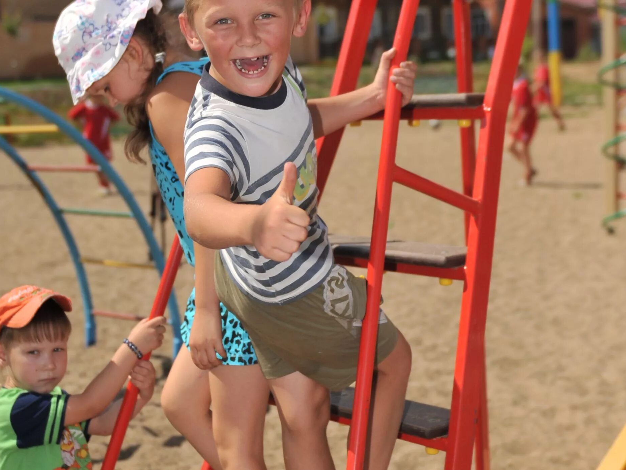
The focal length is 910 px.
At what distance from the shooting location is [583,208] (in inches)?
415

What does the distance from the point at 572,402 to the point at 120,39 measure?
11.2 feet

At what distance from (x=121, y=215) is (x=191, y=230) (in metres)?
3.66

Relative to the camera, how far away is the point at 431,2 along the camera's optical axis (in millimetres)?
40559

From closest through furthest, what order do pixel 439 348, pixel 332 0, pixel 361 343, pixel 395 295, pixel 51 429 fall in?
pixel 361 343 → pixel 51 429 → pixel 439 348 → pixel 395 295 → pixel 332 0

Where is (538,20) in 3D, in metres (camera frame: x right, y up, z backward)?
(6.90, 6.55, -27.78)

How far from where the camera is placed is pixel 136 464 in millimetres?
4251

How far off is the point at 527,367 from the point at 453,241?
12.5 feet

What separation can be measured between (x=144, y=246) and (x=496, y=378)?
4971 mm

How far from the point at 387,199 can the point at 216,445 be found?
2.47 ft

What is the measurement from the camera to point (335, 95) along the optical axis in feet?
8.39

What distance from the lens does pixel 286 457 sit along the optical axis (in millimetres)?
2159

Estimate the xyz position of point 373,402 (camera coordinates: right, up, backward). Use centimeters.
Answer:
(14, -40, -220)

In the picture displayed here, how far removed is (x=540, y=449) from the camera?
13.8ft

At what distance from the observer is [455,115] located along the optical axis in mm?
2340

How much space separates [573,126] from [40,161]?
40.2 feet

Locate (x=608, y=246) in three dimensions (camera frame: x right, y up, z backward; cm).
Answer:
(272, -10, -845)

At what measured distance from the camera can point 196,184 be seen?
174 cm

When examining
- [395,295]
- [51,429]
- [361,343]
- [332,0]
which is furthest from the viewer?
[332,0]

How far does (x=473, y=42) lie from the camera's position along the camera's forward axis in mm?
43765

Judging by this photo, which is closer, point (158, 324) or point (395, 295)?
point (158, 324)

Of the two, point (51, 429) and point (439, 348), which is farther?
point (439, 348)

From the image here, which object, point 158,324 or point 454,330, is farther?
point 454,330
